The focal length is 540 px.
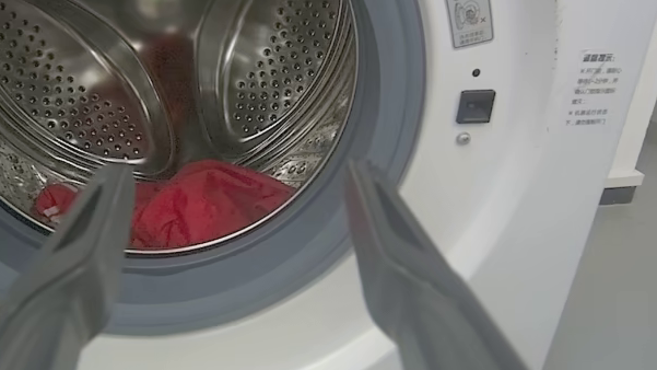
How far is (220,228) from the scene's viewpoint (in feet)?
1.787

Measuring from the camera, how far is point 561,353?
2.808ft

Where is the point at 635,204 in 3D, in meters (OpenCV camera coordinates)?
(0.668, 0.039, 1.278)

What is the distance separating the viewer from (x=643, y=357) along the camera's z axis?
871mm

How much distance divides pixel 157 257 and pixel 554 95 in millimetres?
323

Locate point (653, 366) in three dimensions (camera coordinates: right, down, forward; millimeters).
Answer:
(465, 260, 857)

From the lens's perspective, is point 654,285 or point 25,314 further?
point 654,285

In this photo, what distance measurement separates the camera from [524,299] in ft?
1.414

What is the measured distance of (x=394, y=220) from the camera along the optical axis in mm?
90

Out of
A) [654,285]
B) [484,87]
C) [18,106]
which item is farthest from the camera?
[654,285]

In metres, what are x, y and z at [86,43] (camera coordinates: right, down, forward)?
(-0.331, -0.195, 0.688)

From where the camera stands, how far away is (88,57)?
2.295 ft

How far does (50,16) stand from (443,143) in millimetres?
563

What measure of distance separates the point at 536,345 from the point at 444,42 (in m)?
0.266

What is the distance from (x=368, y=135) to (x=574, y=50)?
0.131m

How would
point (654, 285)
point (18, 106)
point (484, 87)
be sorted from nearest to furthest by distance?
point (484, 87), point (18, 106), point (654, 285)

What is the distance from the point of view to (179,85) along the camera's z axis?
762 millimetres

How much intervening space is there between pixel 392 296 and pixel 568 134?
318 mm

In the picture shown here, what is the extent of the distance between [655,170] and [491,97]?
4.236ft

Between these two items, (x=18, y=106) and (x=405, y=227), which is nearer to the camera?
(x=405, y=227)

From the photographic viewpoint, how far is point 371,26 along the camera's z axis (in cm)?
32.2

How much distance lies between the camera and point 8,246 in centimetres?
36.2

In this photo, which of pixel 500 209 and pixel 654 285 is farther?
pixel 654 285
